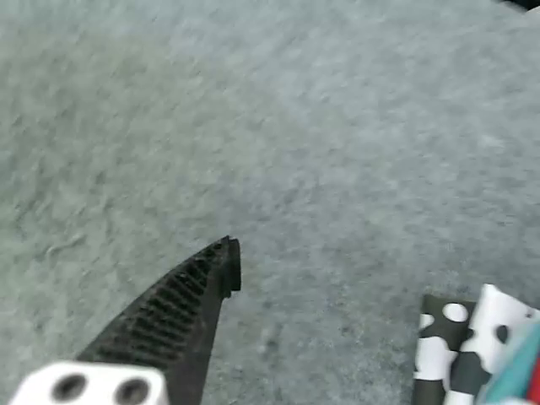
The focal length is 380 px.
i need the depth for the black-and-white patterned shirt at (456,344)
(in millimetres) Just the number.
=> 188
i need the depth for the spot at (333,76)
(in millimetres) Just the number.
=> 243
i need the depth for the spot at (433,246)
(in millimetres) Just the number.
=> 217
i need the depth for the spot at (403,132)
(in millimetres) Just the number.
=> 232
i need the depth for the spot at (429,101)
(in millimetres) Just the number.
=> 235
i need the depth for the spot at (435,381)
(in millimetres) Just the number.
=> 185
